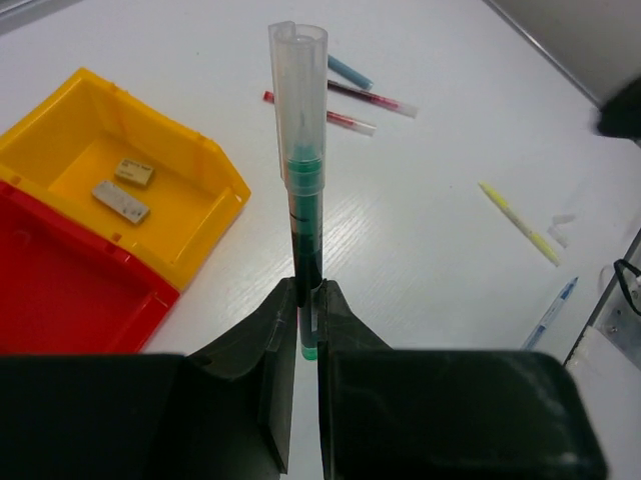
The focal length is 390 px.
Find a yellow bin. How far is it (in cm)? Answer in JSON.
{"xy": [67, 147], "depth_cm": 36.6}
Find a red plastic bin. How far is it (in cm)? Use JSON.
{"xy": [76, 295], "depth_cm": 35.1}
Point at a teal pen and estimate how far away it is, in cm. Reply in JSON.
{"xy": [548, 317], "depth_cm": 46.4}
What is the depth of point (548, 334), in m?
0.46
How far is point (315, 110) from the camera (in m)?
0.09
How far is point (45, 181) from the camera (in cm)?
36.2
